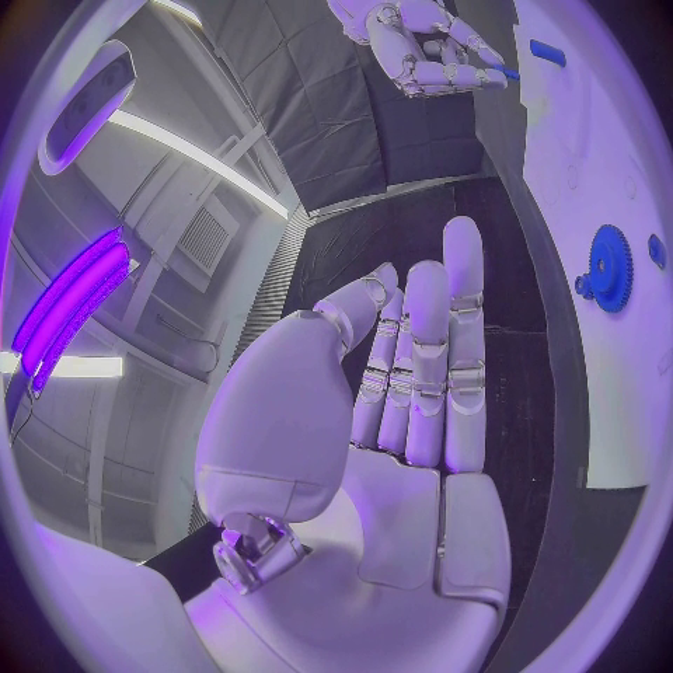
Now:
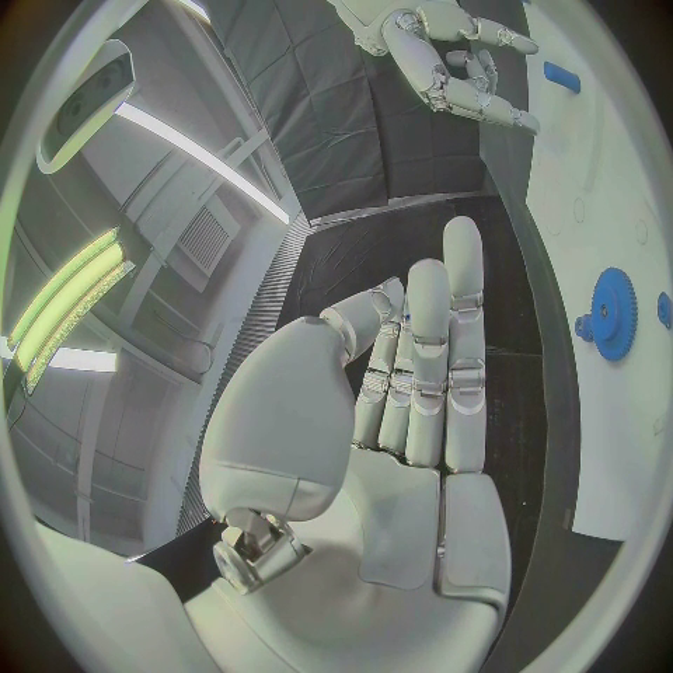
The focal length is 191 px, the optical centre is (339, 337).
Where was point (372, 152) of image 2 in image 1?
[369, 140]
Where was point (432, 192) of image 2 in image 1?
[430, 177]
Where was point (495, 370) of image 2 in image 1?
[500, 349]
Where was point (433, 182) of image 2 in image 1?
[431, 167]
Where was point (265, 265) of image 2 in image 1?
[266, 260]
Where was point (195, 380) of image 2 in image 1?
[202, 379]
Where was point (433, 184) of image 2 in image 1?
[431, 168]
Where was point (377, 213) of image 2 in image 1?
[376, 201]
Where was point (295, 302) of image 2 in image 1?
[298, 294]
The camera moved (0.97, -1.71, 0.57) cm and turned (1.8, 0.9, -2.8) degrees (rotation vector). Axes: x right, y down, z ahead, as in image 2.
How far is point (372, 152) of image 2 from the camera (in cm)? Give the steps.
In image 1: (369, 140)
Lens distortion: too large to triangulate
Depth by eye: about 86.4 cm
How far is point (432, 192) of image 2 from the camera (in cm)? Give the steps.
In image 1: (430, 177)
Lens distortion: too large to triangulate
Depth by eye: about 96.4 cm
